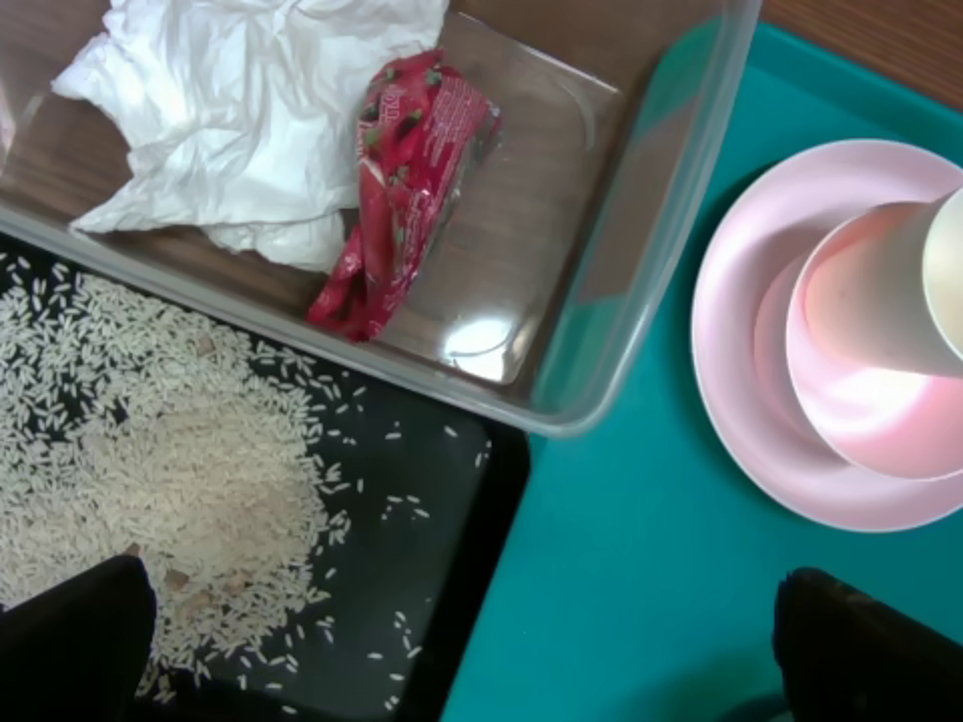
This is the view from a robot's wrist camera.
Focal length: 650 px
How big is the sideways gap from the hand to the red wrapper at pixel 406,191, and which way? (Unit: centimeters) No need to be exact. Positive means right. -2
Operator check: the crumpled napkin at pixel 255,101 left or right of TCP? left
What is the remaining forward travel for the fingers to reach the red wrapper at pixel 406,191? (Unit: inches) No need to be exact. 7
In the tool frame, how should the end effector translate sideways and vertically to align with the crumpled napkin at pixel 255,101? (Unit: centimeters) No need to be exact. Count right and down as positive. -8, -5
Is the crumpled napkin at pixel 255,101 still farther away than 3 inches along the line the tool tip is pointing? Yes
